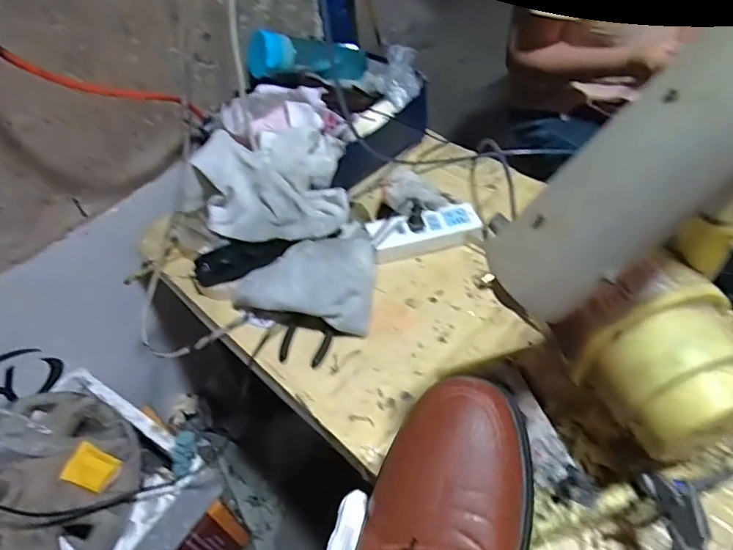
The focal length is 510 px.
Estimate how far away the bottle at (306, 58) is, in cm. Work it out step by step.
Endpoints: (245, 56), (368, 59)
Real span ≈ 20.0 cm
Span in the image = √((368 - 245)² + (59 - 56)²) = 123 px
Depth = focal length × real span / span in the image = 510 × 20.0 / 123 = 82.9 cm
